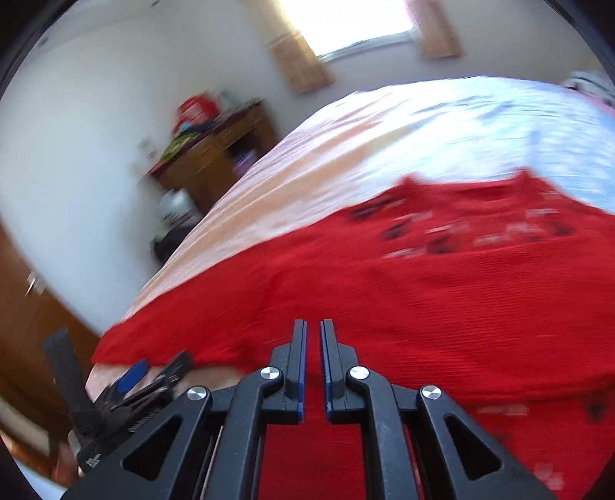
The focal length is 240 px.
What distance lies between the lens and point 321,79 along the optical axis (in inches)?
60.65

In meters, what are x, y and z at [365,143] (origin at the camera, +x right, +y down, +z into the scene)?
(0.115, -0.250, 0.436)

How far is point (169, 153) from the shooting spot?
4.080ft

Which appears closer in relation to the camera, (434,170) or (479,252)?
(479,252)

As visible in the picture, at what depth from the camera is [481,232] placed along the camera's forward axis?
0.586 feet

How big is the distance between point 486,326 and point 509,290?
3.8 centimetres

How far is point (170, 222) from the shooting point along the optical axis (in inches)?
64.81

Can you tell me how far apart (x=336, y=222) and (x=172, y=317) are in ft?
0.859

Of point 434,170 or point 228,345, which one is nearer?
point 228,345

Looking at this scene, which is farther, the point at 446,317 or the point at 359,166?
the point at 359,166

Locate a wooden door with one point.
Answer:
(27,319)

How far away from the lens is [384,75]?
1407 mm

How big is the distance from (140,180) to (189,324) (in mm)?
1864

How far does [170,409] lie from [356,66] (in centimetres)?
221.7

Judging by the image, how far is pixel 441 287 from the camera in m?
0.164

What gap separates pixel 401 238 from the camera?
0.726ft

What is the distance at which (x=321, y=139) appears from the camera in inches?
22.63

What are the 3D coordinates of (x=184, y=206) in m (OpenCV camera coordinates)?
(-0.957, -0.438, 1.580)
